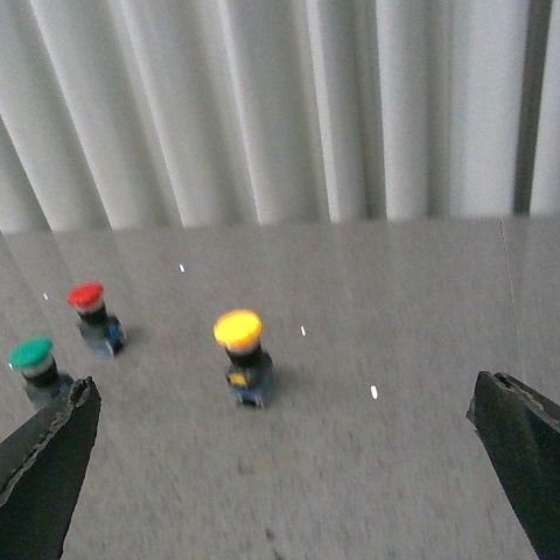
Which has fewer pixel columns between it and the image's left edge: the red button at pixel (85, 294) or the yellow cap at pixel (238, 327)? the red button
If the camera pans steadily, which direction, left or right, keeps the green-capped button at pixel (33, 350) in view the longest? left
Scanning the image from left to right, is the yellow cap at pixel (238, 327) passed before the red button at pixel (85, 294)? no
